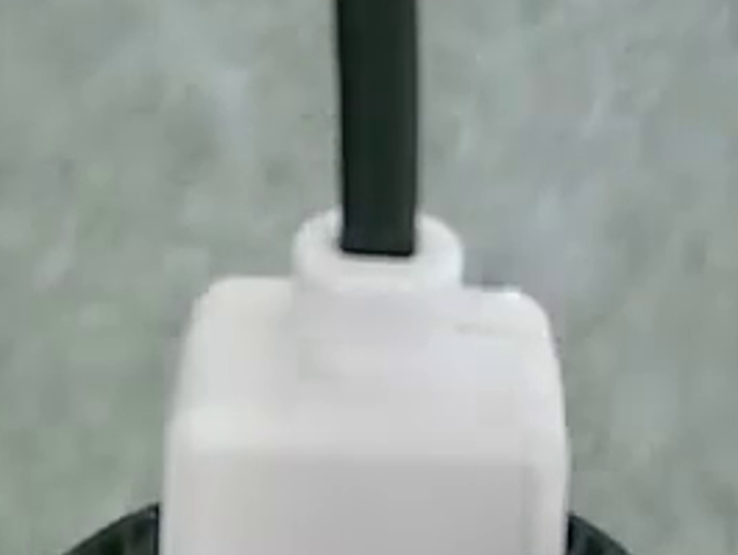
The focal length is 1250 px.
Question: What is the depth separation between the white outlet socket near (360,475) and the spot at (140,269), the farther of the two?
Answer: 4.1 inches

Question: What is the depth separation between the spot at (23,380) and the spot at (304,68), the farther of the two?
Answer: 1.3 inches

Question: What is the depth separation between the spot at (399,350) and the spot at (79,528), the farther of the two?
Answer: 3.5 inches

